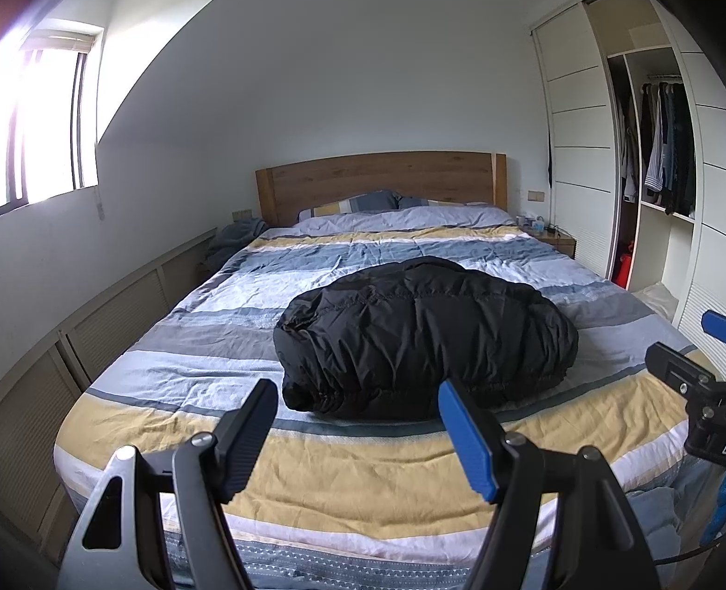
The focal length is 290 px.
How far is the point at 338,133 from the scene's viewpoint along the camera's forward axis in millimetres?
1825

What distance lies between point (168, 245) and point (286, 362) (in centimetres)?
161.2

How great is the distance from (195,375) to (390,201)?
1.670m

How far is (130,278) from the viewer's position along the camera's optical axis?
1157 mm

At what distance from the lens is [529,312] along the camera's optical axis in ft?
1.500

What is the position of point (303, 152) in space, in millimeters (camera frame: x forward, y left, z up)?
(1875, 429, 1049)

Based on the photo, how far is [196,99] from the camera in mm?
1590

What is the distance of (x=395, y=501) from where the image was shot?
292mm

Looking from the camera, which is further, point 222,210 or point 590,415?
point 222,210

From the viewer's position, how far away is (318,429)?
0.414 m

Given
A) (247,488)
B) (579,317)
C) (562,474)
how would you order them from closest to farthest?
(562,474) → (247,488) → (579,317)

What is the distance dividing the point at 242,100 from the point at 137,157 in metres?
0.986

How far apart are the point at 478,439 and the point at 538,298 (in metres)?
0.527

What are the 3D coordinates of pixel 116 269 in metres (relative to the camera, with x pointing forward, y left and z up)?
(1.045, 1.251, 0.145)

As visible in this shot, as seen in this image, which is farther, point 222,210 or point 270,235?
point 222,210

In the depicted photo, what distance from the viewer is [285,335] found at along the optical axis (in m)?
0.457

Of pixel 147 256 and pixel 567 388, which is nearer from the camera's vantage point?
pixel 567 388

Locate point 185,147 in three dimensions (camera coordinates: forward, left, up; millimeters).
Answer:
(1554, 1264, 1073)

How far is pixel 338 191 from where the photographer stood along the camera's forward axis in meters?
1.946

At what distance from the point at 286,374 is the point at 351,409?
12.7 centimetres

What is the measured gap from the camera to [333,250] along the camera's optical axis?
1345mm

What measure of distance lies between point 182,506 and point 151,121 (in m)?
2.004

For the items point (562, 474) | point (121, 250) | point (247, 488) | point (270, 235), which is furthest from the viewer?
point (270, 235)
